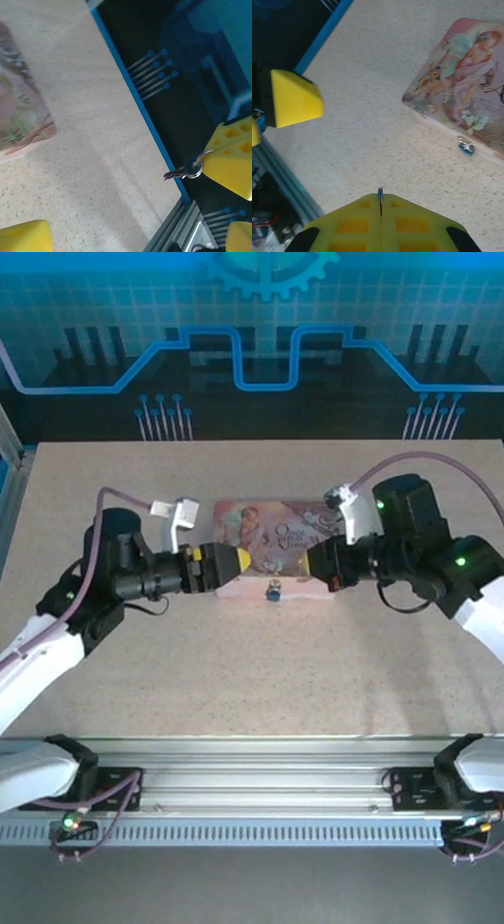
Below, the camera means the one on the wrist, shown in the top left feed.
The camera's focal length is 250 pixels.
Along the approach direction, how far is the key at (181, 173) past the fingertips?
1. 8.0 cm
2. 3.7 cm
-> 1
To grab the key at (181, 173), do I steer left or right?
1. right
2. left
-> 1
